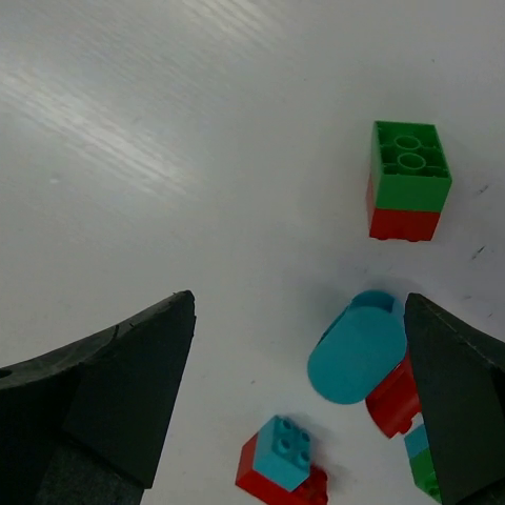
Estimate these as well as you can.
(1) Image question: is the green lego near 410,168 up or down from the red lego near 315,489?
A: down B: up
Solution: B: up
(2) Left or right: which lateral move takes the gripper away from the green lego near 410,168?
A: right B: left
Solution: B: left
(3) For a robot that picked up the red lego near 315,489, which way would it carry it to reach the green lego near 410,168, left or right in the frame?
A: right B: left
Solution: A: right
(4) The green lego near 410,168 is the goal; which way does the red lego near 315,489 move relative to the camera: farther or closer?
A: farther B: closer
Solution: B: closer
